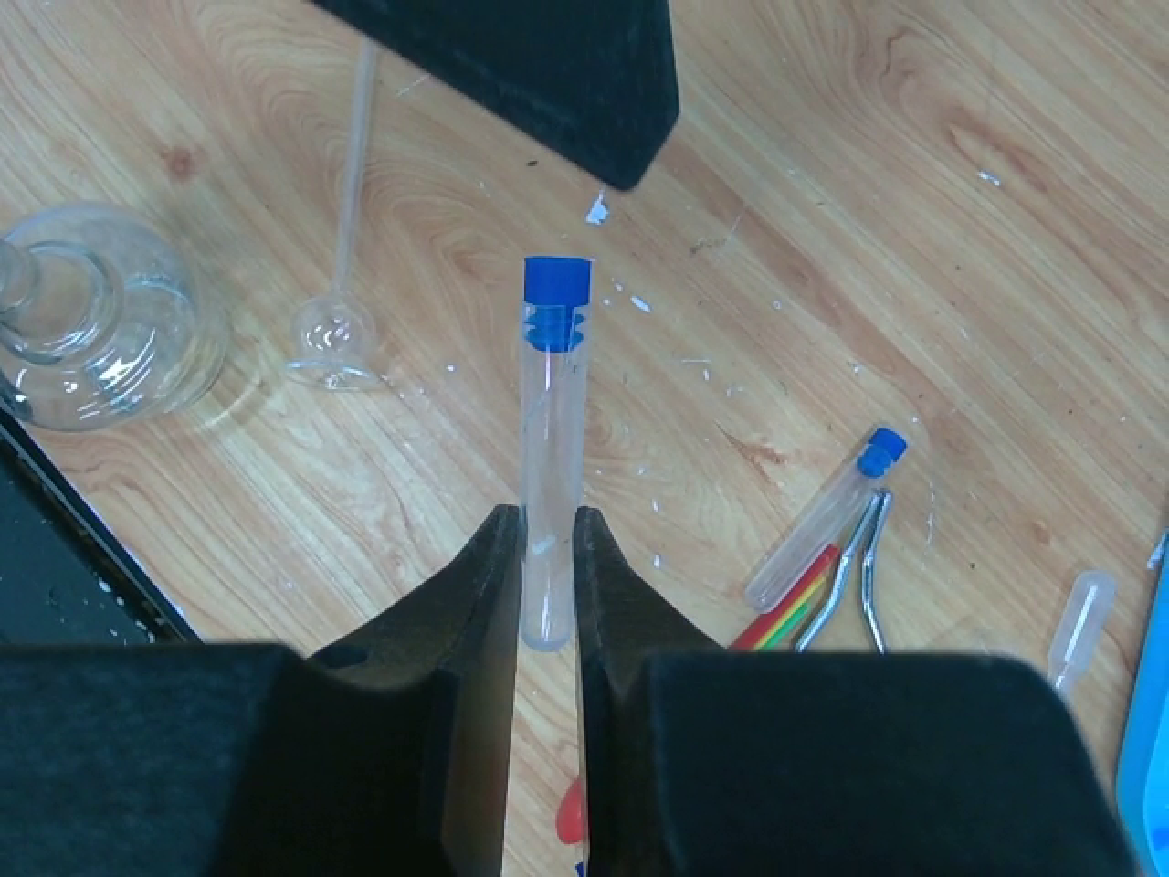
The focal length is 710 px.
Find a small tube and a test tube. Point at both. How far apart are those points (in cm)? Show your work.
Small tube: pixel (1093, 592), depth ≈ 25.9 cm
Test tube: pixel (554, 315), depth ≈ 13.0 cm
Difference across the image ≈ 21.0 cm
Depth difference = 25.9 - 13.0 = 12.9 cm
Straight-line distance = √(difference across the image² + depth difference²) = √(21.0² + 12.9²) = 24.6 cm
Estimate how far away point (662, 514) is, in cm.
27.1
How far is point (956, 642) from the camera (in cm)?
26.4
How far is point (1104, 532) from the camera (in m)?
0.269
